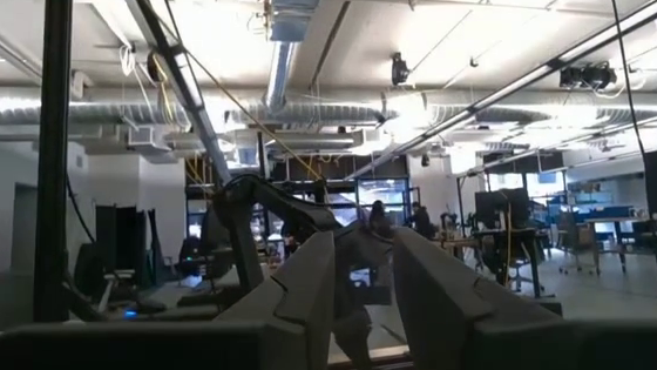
distance camera the point at (x=441, y=112)
Use cm.
531
distance camera the point at (x=302, y=136)
Use cm.
583
distance camera the point at (x=329, y=154)
Use cm.
610
distance camera the point at (x=605, y=183)
Use cm.
537
distance camera the point at (x=576, y=142)
Use cm.
543
